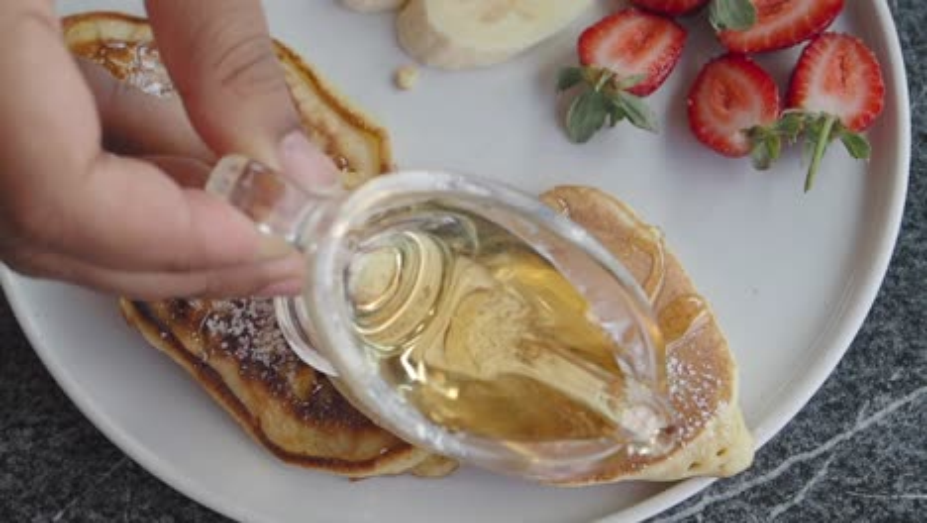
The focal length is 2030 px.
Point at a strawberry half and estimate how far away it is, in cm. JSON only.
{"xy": [836, 96], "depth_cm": 56.3}
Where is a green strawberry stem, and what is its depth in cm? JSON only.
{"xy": [821, 151], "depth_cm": 55.7}
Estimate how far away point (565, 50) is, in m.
0.57
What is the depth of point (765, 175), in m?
0.57
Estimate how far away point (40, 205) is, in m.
0.41
